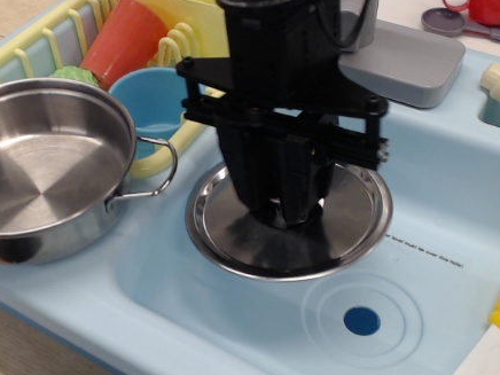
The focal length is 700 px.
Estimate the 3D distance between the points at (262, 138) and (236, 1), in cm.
7.2
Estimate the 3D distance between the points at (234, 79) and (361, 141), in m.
0.06
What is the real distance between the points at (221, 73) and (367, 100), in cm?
6.7
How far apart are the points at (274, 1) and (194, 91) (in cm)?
8.1
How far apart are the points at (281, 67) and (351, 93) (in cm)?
3.1
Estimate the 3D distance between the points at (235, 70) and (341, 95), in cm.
4.5
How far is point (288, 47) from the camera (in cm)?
26.9
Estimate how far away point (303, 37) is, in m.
0.28
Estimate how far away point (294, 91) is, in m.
0.28
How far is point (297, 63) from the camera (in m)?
0.28
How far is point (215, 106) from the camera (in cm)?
32.0
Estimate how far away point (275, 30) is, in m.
0.26
